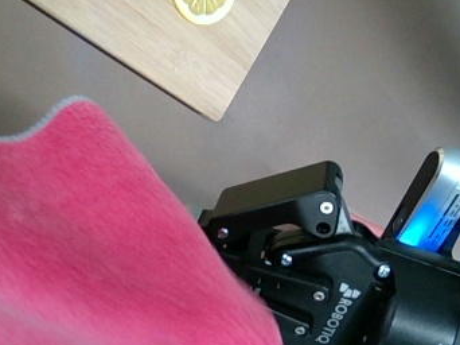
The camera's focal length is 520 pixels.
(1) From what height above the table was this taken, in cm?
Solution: 36.2 centimeters
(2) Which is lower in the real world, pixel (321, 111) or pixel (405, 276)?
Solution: pixel (321, 111)
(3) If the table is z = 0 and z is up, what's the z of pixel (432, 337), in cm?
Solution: 29.0 centimeters
